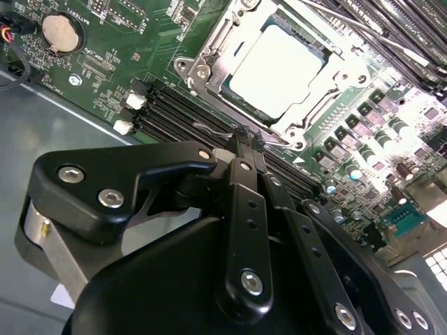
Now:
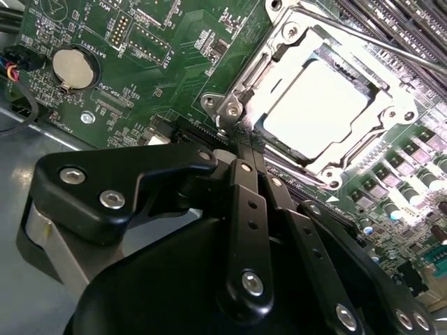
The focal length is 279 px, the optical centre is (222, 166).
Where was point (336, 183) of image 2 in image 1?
[301, 144]
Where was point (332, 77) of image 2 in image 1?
[289, 41]
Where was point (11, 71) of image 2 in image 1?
[5, 32]
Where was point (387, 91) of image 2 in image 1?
[341, 55]
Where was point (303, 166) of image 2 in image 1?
[268, 126]
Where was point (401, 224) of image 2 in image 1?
[364, 185]
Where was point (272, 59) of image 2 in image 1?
[233, 24]
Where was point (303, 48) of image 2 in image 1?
[260, 13]
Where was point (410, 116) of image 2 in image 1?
[363, 79]
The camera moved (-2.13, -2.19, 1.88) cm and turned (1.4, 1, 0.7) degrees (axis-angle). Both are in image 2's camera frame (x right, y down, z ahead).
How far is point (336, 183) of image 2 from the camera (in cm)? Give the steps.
Match in image 1: (301, 144)
Lens distortion: small
Corrected for the turn = (301, 144) rotated by (-1.4, -1, -0.7) degrees = (295, 150)
Shift in x = 295 - 336 = -41 px
Pixels from centre = 295 - 222 = 73 px
Depth = (focal length * move right - pixels from centre * move ahead) / shift = (279 * (-2.13) - 73 * 1.88) / (-41) = (-594.27 - 137.24) / (-41) = -731.51 / (-41) = 17.8 cm
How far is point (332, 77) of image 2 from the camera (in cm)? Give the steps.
Match in image 1: (289, 41)
Lens distortion: small
Corrected for the turn = (289, 41) rotated by (-1.4, -1, -0.7) degrees = (282, 49)
Shift in x = 282 - 332 = -50 px
Pixels from centre = 282 - 222 = 60 px
Depth = (focal length * move right - pixels from centre * move ahead) / shift = (279 * (-2.13) - 60 * 1.88) / (-50) = (-594.27 - 112.8) / (-50) = -707.07 / (-50) = 14.1 cm
